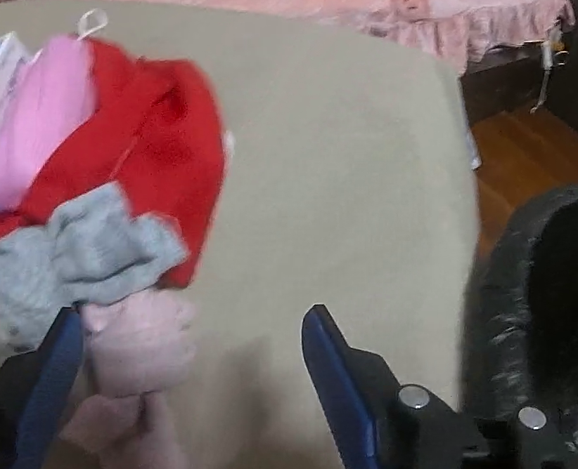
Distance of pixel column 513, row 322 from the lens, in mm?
The distance between the lens and pixel column 513, row 322 is 162 mm.
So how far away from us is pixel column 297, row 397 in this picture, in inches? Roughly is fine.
Pixel column 297, row 397 appears at a camera distance of 6 in.
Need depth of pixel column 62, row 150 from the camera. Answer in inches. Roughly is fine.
Along the camera's viewing axis, pixel column 62, row 150 is 6 in out.
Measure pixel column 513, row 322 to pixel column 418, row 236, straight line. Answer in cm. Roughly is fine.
Pixel column 513, row 322 and pixel column 418, row 236 are 7 cm apart.
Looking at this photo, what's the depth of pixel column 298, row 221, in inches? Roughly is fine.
The camera sees pixel column 298, row 221 at a depth of 9 in.
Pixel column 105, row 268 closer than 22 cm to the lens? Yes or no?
yes
